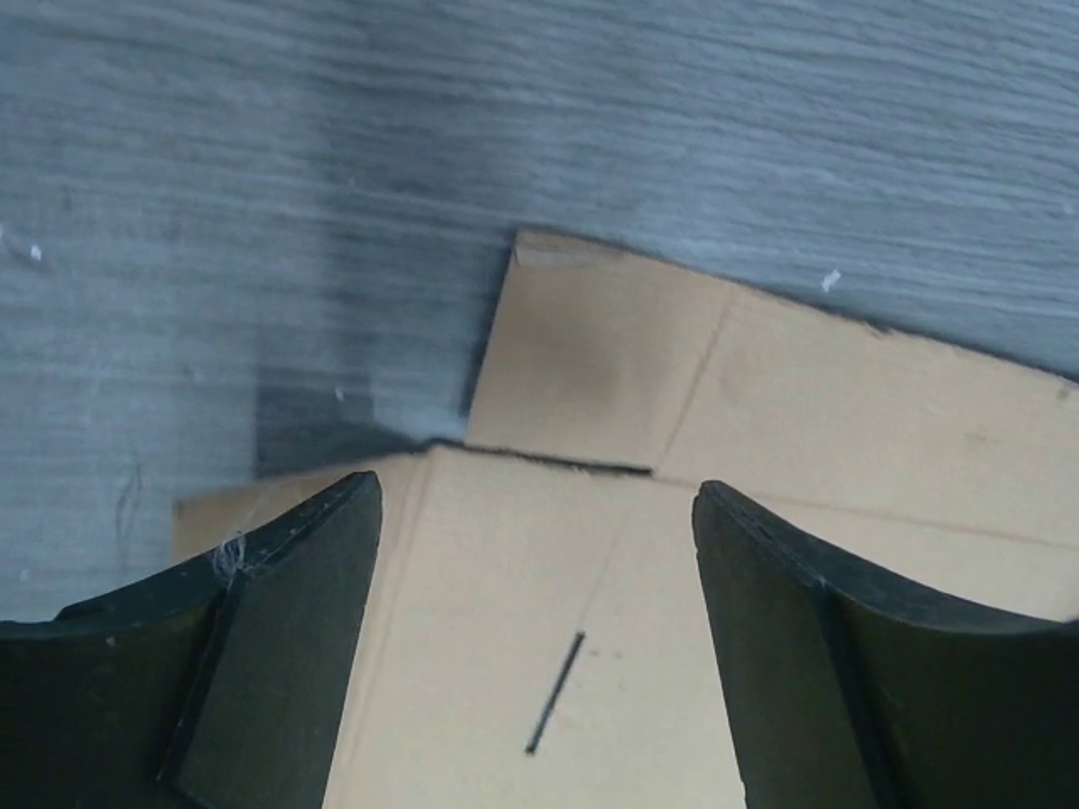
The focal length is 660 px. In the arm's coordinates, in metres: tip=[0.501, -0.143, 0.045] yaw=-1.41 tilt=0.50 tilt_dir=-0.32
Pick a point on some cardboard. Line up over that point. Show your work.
Cardboard: pixel (919, 454)
Spot straight below the gripper: (505, 427)
Offset right in the image ≈ 0.134 m
Offset up in the image ≈ -0.023 m
Image right, in the arm's axes = (cos(yaw), sin(yaw)) = (cos(-1.41), sin(-1.41)) = (0.160, -0.987)
Image up, in the arm's axes = (-sin(yaw), cos(yaw)) = (0.987, 0.160)
Move = offset right × image right + offset up × image up = 0.134 × (0.160, -0.987) + (-0.023) × (0.987, 0.160) = (-0.001, -0.136) m
Target = tip + move = (0.501, -0.143) + (-0.001, -0.136) = (0.500, -0.279) m
Length of the move = √((-0.001)² + (-0.136)²) = 0.136 m
Lined up already (within 0.02 m)? 0.136 ≥ 0.02, so no
